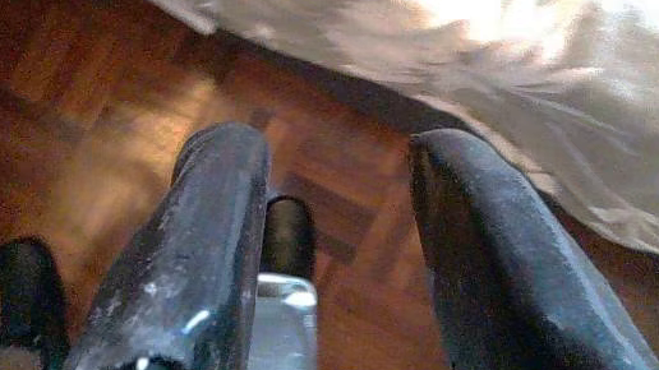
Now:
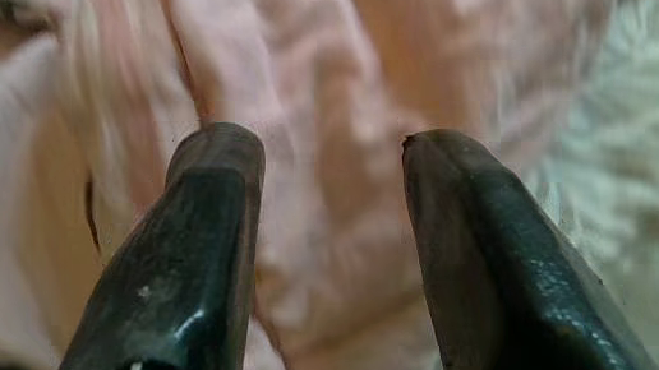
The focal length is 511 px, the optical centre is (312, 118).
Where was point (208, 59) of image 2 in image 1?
out of view
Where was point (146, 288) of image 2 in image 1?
on the gripper
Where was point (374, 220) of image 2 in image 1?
out of view
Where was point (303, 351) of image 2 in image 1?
out of view
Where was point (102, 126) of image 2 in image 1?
out of view
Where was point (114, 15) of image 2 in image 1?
out of view
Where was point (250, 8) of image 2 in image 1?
out of view
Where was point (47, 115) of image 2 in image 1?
out of view
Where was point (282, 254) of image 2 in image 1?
out of view
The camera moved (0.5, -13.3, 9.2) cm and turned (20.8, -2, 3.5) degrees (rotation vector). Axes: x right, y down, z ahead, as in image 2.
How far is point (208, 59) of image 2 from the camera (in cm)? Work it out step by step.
Same point in image 1: out of view, so can't triangulate
Depth by eye ≈ 15.5 cm
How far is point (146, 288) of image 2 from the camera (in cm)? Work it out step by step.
Same point in image 1: it moves with the camera, so can't triangulate
Depth by eye ≈ 5.6 cm
